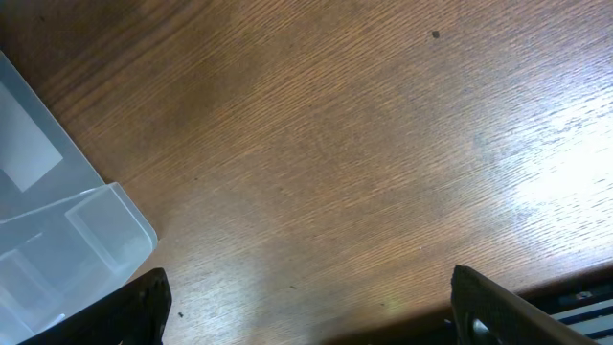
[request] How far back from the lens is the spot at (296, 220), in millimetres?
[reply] The spot at (296, 220) sits about 264 millimetres away.
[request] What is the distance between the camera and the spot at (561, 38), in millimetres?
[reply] It's 190 millimetres away.
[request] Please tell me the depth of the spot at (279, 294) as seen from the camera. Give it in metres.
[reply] About 0.294 metres.
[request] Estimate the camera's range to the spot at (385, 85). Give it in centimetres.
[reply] Around 21.7 centimetres.
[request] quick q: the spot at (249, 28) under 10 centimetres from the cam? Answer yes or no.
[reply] no
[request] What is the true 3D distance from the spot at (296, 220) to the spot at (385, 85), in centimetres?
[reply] 12.9 centimetres
